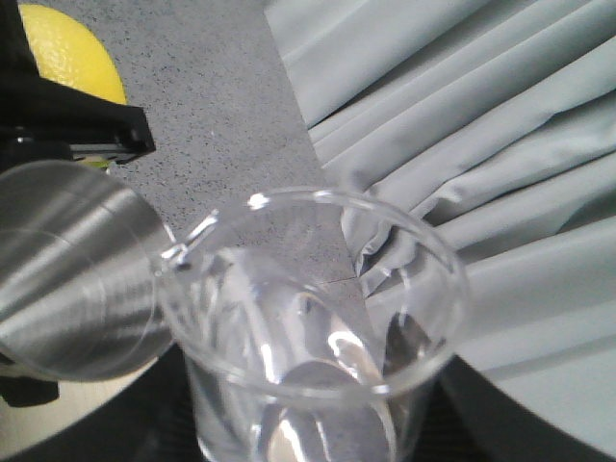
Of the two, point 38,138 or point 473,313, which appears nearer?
point 38,138

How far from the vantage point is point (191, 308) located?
3.81 inches

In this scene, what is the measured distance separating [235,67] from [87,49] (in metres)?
0.30

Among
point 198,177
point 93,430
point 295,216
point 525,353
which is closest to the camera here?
point 93,430

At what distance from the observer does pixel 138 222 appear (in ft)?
0.38

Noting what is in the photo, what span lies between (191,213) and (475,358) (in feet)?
1.13

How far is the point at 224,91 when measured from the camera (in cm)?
47.6

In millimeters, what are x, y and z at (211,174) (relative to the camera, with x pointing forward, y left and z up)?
(404, 86, 40)

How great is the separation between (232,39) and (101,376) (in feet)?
1.64

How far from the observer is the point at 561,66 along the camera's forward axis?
1.508ft

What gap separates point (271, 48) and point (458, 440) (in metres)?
0.61

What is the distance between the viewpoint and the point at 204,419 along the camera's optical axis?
0.10 meters

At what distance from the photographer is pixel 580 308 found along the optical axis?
0.47 meters

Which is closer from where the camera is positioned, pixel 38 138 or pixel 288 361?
pixel 288 361

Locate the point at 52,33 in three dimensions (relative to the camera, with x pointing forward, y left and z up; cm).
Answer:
(21.9, 11.9, 8.6)

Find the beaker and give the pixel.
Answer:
(308, 326)

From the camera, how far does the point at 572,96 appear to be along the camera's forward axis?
0.44 m

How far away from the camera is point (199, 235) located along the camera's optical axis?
11.3 cm
